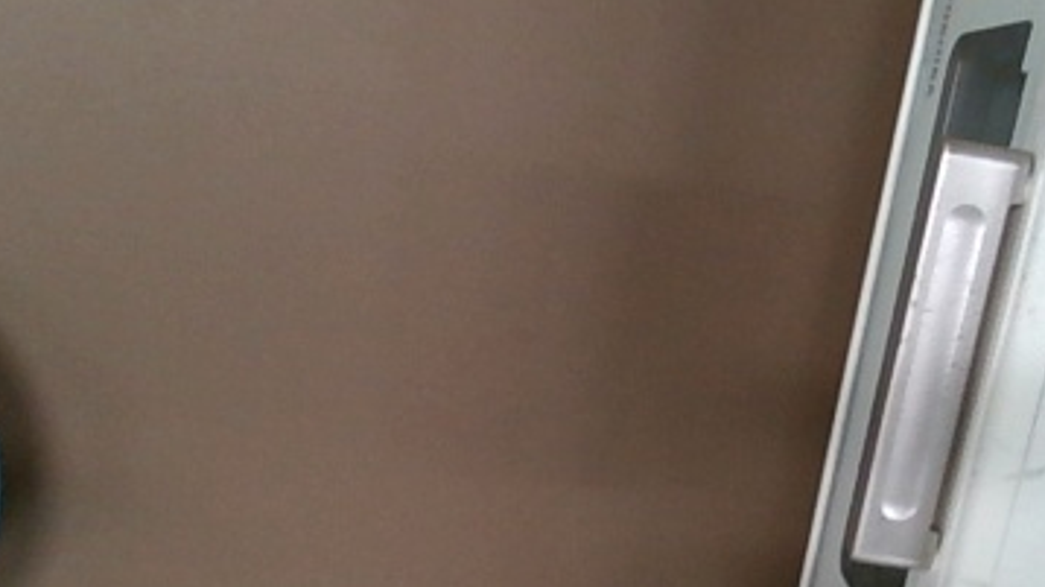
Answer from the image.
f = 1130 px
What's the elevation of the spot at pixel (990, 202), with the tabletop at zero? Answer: Measured up from the tabletop, the spot at pixel (990, 202) is at 19.1 centimetres.
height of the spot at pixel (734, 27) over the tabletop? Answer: Relative to the tabletop, the height of the spot at pixel (734, 27) is 0.0 centimetres.
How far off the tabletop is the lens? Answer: The camera is 52.1 centimetres above the tabletop.
